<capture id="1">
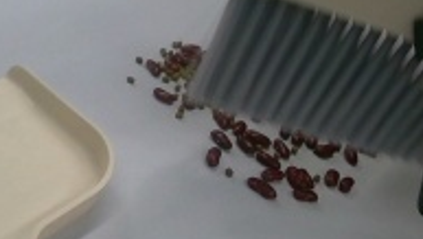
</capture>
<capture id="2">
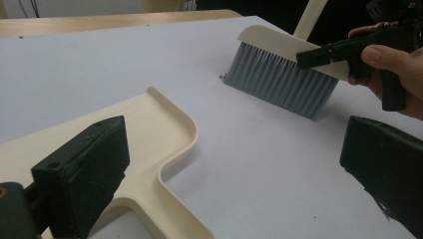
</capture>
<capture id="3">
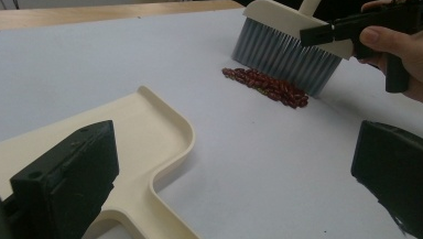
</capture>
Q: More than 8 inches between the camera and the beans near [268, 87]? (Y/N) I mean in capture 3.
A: Y
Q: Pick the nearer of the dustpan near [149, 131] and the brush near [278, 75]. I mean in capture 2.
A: the dustpan
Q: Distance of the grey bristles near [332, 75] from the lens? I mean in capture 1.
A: roughly 9.8 inches
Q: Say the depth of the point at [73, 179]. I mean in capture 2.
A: roughly 2.2 inches
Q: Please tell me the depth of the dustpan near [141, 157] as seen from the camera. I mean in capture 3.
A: roughly 8.1 inches
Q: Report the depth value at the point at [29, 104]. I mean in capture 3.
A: roughly 8.6 inches
